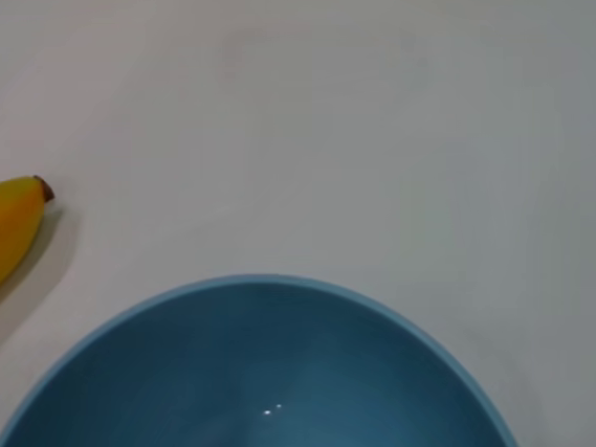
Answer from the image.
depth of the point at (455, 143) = 10.9 in
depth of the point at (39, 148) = 12.0 in
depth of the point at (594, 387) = 8.6 in
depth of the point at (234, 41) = 12.7 in
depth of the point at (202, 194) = 11.0 in
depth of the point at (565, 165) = 10.4 in
